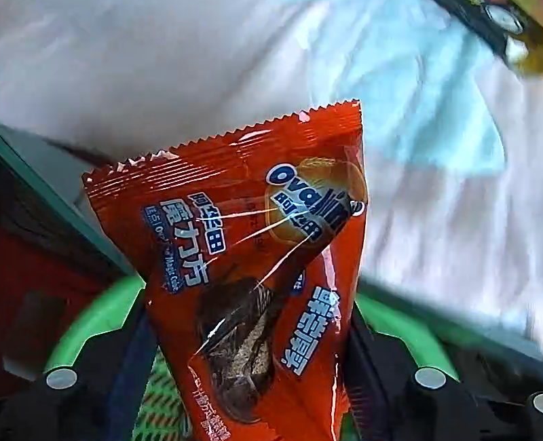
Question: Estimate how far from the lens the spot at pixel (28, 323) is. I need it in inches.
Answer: 22.5 inches

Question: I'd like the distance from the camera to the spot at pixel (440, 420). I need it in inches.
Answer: 2.6 inches

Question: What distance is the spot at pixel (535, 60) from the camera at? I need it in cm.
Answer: 21.2 centimeters

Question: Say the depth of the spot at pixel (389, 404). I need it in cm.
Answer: 7.5 centimeters

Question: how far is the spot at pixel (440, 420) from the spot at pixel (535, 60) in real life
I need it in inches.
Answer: 9.5 inches

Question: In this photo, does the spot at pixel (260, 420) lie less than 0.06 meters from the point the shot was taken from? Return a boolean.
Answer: false

